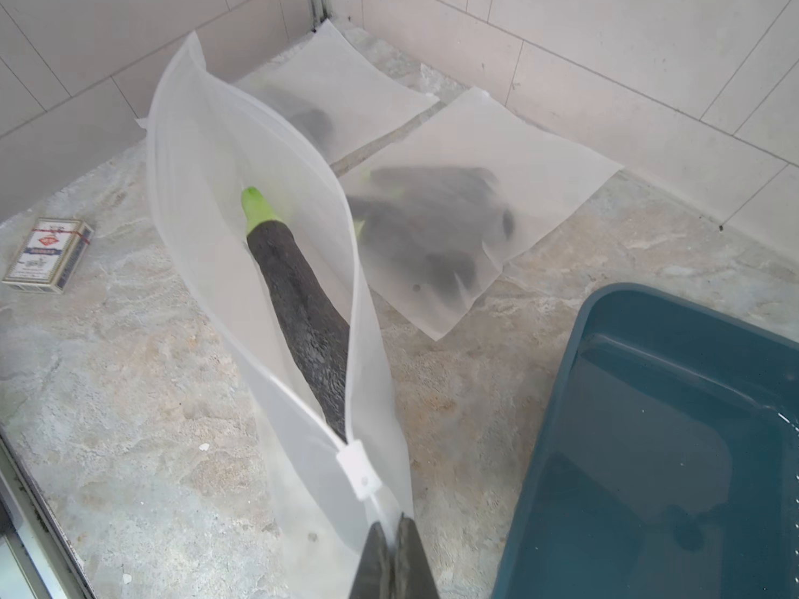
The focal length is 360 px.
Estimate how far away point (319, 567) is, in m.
0.31
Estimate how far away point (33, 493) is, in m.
0.34
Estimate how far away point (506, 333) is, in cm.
39.1
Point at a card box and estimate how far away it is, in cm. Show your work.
Location: (47, 255)
Opposite edges: (28, 290), (71, 219)
Apparent span = √((71 - 28)² + (290 - 219)²) = 83 px
Actual span ≈ 9.4 cm
Depth = focal length × actual span / apparent span = 360 × 9.4 / 83 = 40.8 cm
